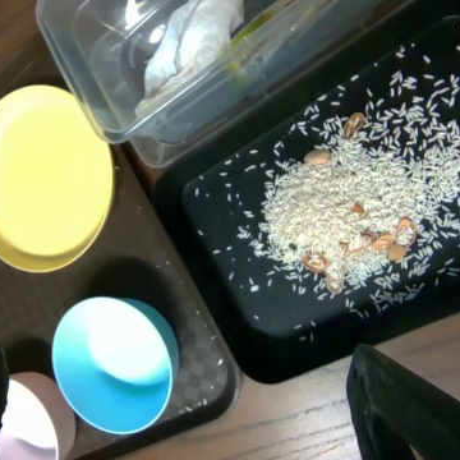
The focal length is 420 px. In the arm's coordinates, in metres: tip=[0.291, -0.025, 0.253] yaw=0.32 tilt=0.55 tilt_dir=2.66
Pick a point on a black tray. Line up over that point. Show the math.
Black tray: pixel (276, 353)
Where the gripper would land: (302, 260)
Error right in the picture ≈ -0.020 m
Error up in the picture ≈ -0.080 m
Picture right, in the arm's axes = (cos(yaw), sin(yaw)) = (cos(0.32), sin(0.32)) = (0.949, 0.315)
Picture up, in the arm's axes = (-sin(yaw), cos(yaw)) = (-0.315, 0.949)
Move = error right × picture right + error up × picture up = -0.020 × (0.949, 0.315) + (-0.080) × (-0.315, 0.949) = (0.006, -0.082) m
New position = tip + move = (0.291, -0.025) + (0.006, -0.082) = (0.297, -0.107) m
Distance to move = √(0.006² + (-0.082)²) = 0.082 m
Lined up before moving (within 0.02 m)? 0.082 ≥ 0.02, so no
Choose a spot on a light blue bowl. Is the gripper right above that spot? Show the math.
Light blue bowl: pixel (115, 349)
Where the gripper would land: (302, 260)
Error right in the picture ≈ -0.174 m
Error up in the picture ≈ -0.096 m
Picture right, in the arm's axes = (cos(yaw), sin(yaw)) = (cos(0.32), sin(0.32)) = (0.949, 0.315)
Picture up, in the arm's axes = (-sin(yaw), cos(yaw)) = (-0.315, 0.949)
Move = error right × picture right + error up × picture up = -0.174 × (0.949, 0.315) + (-0.096) × (-0.315, 0.949) = (-0.135, -0.146) m
New position = tip + move = (0.291, -0.025) + (-0.135, -0.146) = (0.156, -0.171) m
Distance to move = √((-0.135)² + (-0.146)²) = 0.199 m
Lined up (within 0.02 m)? 0.199 ≥ 0.02, so no
